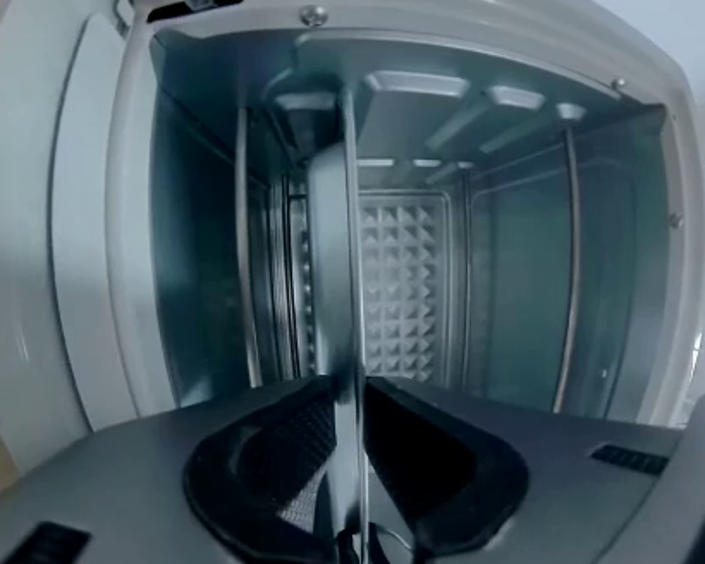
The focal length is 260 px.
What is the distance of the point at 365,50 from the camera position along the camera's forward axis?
0.07m

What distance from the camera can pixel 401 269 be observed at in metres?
0.30

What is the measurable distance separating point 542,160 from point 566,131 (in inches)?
1.52

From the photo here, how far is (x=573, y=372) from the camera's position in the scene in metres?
0.14

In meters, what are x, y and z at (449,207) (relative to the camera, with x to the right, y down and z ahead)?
(0.118, -0.088, 0.292)

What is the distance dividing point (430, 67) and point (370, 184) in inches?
6.13

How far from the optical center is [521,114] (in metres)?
0.10

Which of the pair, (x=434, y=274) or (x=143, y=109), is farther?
(x=434, y=274)

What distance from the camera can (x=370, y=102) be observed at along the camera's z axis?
3.82 inches

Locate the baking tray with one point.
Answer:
(349, 253)

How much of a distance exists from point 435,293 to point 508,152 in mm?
196

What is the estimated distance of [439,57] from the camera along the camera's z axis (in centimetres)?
7.3

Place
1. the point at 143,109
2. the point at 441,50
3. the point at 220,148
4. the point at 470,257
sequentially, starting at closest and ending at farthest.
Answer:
the point at 143,109 → the point at 441,50 → the point at 220,148 → the point at 470,257

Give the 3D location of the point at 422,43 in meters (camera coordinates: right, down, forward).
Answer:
(0.026, -0.085, 0.068)

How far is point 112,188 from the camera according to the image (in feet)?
0.14

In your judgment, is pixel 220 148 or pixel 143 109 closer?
pixel 143 109

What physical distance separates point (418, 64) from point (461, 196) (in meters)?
0.22

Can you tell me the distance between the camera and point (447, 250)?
303mm
